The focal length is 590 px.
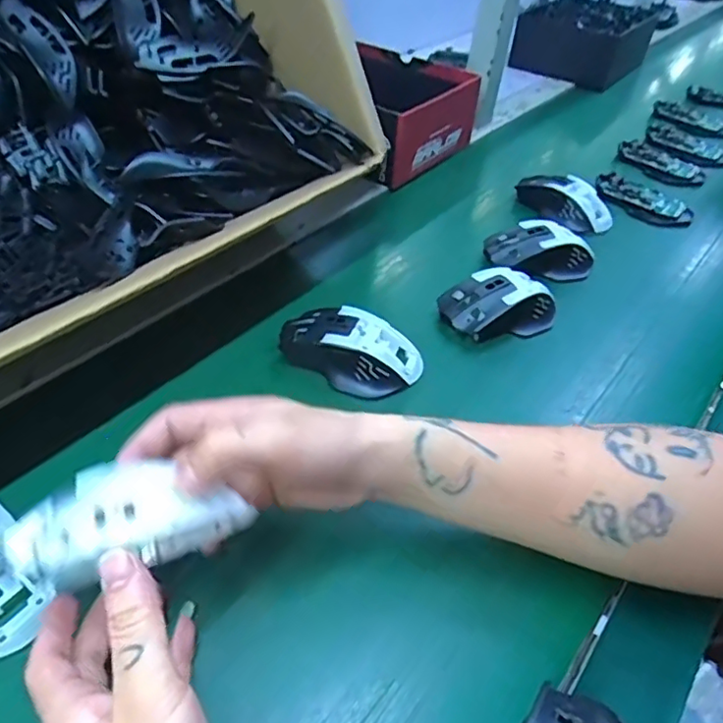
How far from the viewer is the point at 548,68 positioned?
1041 millimetres

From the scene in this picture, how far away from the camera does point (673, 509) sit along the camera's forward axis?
0.308 metres

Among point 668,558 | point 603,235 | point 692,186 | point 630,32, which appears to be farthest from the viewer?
point 630,32

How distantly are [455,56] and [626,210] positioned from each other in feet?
1.671

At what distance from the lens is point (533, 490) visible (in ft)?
1.046

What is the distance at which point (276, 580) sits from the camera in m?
0.385

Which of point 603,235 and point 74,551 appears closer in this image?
point 74,551

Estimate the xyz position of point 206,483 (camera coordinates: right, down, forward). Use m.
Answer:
(-0.071, 0.056, 0.273)

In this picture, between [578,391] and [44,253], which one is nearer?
[44,253]

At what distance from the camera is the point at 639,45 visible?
3.462 feet

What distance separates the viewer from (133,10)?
463 millimetres

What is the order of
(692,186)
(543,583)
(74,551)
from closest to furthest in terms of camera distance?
(74,551) < (543,583) < (692,186)

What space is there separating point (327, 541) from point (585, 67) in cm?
95.9

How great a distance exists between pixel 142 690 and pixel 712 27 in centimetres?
216.7

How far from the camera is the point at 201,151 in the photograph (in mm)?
498

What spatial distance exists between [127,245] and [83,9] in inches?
7.98

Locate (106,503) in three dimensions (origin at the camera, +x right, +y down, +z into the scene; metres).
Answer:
(-0.119, 0.066, 0.275)

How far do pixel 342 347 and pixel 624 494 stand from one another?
0.220m

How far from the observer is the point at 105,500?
276 mm

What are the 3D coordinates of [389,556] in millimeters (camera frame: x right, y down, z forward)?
(18, 129, 396)

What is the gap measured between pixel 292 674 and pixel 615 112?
41.20 inches

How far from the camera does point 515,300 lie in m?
0.513

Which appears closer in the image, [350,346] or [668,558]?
[668,558]
